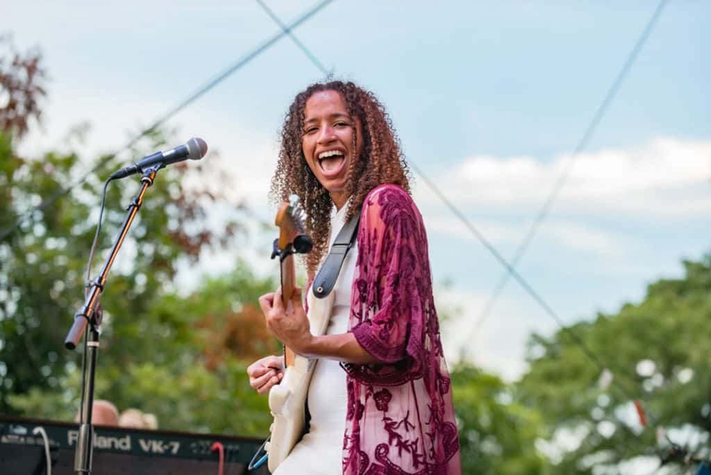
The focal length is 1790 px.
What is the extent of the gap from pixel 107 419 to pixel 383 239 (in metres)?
7.02

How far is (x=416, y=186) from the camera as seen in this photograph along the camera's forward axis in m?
5.30

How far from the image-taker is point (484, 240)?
1286cm

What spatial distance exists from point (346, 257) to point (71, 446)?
3.24 meters

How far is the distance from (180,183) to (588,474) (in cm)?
2283

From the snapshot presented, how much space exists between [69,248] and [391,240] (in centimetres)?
2016

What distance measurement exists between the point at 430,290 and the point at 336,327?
263mm

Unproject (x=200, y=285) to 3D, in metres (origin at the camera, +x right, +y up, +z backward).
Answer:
(-5.52, -1.69, -63.59)

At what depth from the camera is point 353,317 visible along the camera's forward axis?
172 inches

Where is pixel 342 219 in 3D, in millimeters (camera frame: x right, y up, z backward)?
(-35, 51, -4923)

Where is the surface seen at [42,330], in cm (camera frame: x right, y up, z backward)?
(-409, -121, -2329)

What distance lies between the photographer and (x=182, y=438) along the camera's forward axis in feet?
25.7

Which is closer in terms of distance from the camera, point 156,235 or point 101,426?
point 101,426

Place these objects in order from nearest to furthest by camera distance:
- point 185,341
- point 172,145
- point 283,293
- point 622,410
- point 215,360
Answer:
point 283,293
point 172,145
point 185,341
point 215,360
point 622,410

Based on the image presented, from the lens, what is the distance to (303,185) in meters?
5.41

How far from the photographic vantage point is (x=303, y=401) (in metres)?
4.62

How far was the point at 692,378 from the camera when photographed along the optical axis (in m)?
42.0

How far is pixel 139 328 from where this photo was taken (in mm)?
27866

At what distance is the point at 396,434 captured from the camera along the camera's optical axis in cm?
422

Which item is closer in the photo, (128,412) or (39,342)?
(128,412)

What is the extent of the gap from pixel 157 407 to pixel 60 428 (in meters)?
23.0

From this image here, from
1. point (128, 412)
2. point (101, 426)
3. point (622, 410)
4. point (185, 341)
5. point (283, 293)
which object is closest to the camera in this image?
point (283, 293)

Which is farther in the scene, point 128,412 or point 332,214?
point 128,412
